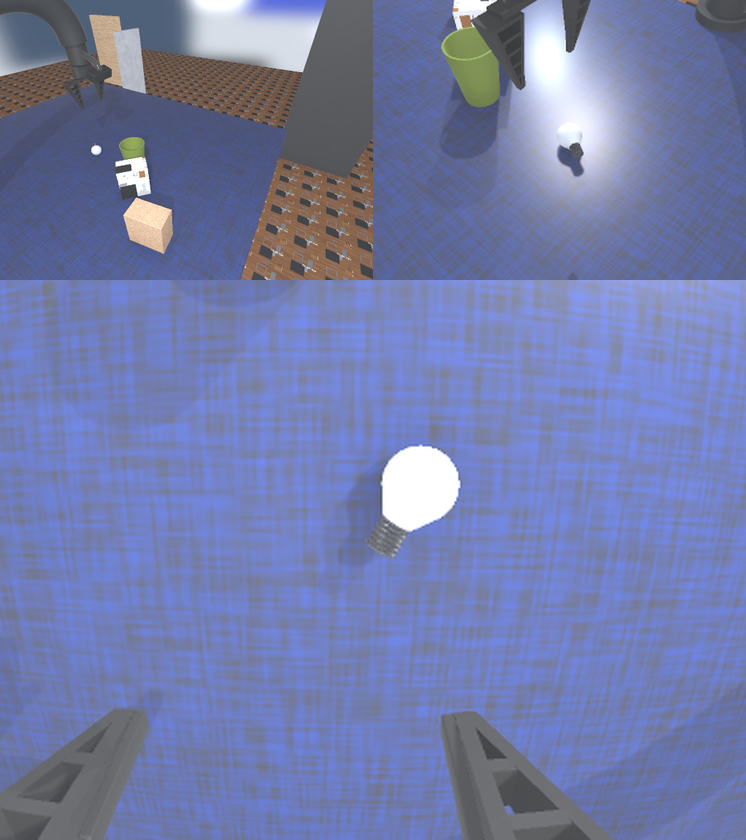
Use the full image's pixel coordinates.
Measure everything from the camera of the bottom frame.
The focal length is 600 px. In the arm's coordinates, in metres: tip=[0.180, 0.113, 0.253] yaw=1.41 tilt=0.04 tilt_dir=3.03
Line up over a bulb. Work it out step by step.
Bulb: pixel (413, 496)
Spot straight below the gripper: (319, 506)
Offset right in the picture ~ 0.038 m
Offset up in the picture ~ 0.012 m
Picture right, in the arm's axes = (cos(yaw), sin(yaw)) = (cos(1.41), sin(1.41)) = (0.160, 0.987)
Picture up, in the arm's axes = (-sin(yaw), cos(yaw)) = (-0.987, 0.160)
Move = offset right * picture right + offset up * picture up = 0.038 * (0.160, 0.987) + 0.012 * (-0.987, 0.160) = (-0.006, 0.039) m
Goal = tip + move = (0.180, 0.113) + (-0.006, 0.039) = (0.174, 0.152) m
Distance to move = sqrt((-0.006)**2 + 0.039**2) = 0.039 m
Lined up already (within 0.02 m)? 0.039 >= 0.02, so no
